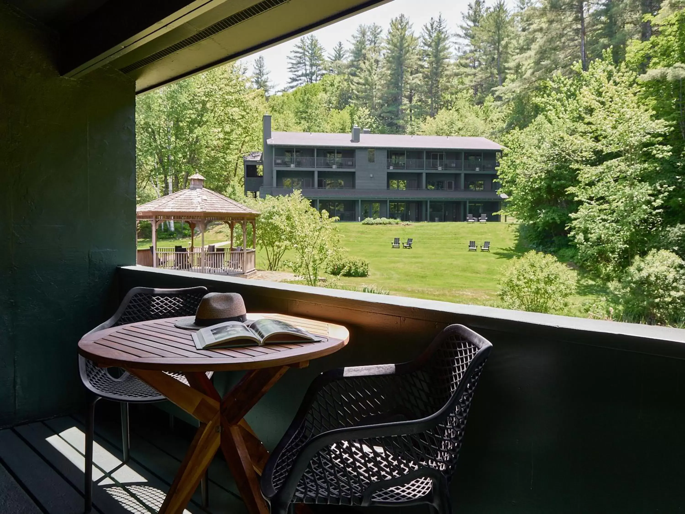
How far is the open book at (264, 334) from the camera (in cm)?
139.1
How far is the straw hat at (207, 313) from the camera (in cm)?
162.1
